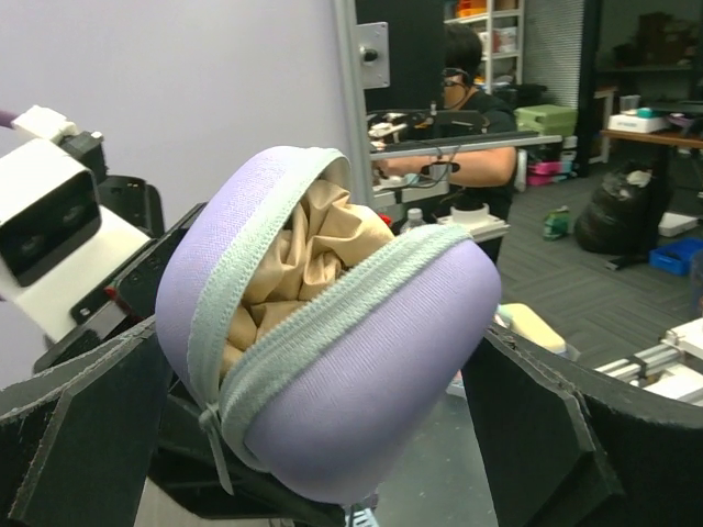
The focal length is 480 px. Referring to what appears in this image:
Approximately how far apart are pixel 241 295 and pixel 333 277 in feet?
0.068

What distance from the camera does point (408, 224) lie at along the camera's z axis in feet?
3.969

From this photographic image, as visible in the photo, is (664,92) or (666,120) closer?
(666,120)

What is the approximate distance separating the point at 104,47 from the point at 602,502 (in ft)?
2.488

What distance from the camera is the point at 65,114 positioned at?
0.647 meters

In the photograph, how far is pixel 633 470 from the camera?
68 mm

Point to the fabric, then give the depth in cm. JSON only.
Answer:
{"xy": [308, 248], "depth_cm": 10.5}

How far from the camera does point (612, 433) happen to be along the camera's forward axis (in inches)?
2.85

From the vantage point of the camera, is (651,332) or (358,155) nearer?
(358,155)

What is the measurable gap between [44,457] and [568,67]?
16.978 ft

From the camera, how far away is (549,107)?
442.1 cm

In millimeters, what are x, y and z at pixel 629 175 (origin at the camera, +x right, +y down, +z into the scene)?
(1705, -543, 2957)

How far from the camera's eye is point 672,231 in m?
3.183

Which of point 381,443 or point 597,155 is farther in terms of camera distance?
point 597,155

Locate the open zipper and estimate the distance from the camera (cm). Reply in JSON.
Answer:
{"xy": [330, 307], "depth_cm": 9.1}

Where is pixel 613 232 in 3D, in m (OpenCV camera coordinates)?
(1.653, -0.198, 3.047)

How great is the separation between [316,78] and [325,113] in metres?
0.056

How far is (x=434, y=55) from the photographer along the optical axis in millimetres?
888

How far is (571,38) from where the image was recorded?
4362 millimetres
